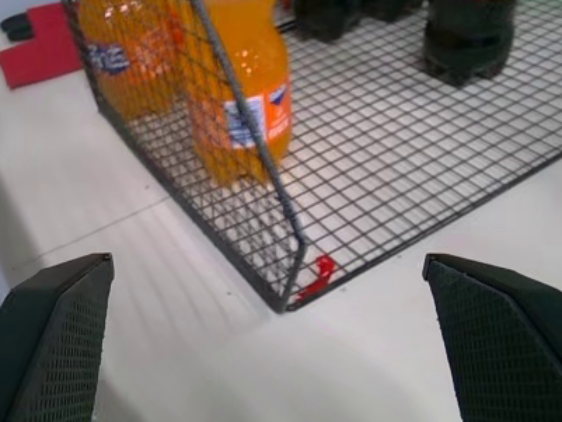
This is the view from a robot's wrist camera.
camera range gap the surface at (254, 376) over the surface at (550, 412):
18.1 cm.
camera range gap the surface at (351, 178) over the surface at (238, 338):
8.4 cm.
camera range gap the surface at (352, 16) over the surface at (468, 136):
8.8 cm.
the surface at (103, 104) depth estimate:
41.3 cm.
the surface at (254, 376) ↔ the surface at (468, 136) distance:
22.0 cm.
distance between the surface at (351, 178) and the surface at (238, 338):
13.3 cm.
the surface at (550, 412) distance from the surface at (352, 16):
43.4 cm.
